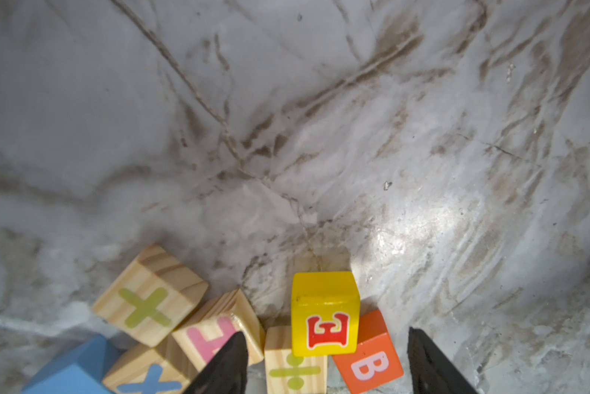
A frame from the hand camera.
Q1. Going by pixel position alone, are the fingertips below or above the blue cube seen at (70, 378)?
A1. above

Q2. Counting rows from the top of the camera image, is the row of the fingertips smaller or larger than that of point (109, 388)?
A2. smaller

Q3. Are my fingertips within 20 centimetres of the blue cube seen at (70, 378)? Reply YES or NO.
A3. YES

